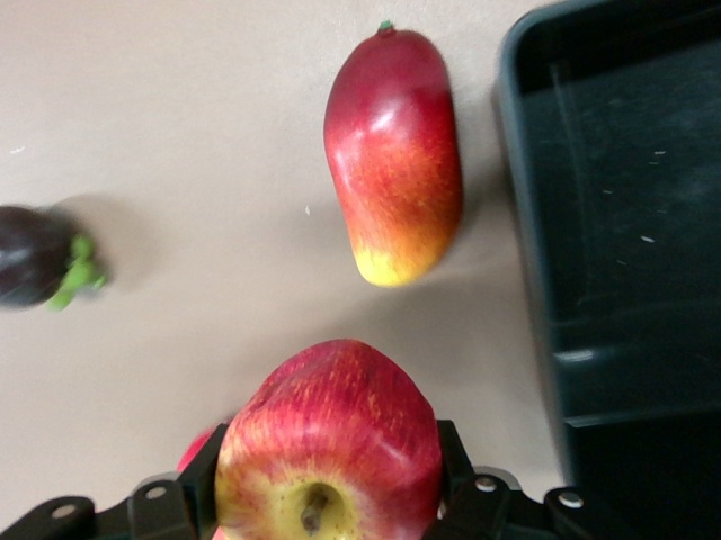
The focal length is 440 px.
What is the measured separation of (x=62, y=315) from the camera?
0.310m

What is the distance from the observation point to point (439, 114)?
0.185 m

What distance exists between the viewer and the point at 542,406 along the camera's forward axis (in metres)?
0.282

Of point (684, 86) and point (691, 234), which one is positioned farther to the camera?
point (691, 234)

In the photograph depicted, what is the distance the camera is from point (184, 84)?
24.3 centimetres

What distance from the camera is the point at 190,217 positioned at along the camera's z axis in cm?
27.0

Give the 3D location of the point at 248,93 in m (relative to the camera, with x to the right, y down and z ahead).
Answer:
(-0.064, -0.100, 0.240)

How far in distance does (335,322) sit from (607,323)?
164mm

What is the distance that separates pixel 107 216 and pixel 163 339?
90 millimetres

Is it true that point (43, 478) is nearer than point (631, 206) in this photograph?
No

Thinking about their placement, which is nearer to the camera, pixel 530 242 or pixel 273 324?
pixel 530 242

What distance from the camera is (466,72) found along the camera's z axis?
8.76 inches

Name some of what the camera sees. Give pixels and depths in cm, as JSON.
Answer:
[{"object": "red apple", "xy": [337, 433], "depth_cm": 12.2}, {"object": "box", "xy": [632, 226], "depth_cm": 23.5}, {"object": "small dark purple eggplant", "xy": [33, 255], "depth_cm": 24.9}]

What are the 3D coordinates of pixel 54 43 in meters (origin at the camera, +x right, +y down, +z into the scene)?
(-0.176, -0.132, 0.246)

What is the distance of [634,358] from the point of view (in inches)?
10.24

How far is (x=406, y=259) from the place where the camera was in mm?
211

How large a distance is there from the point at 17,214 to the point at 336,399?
0.239 m

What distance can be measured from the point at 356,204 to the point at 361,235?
0.017 m
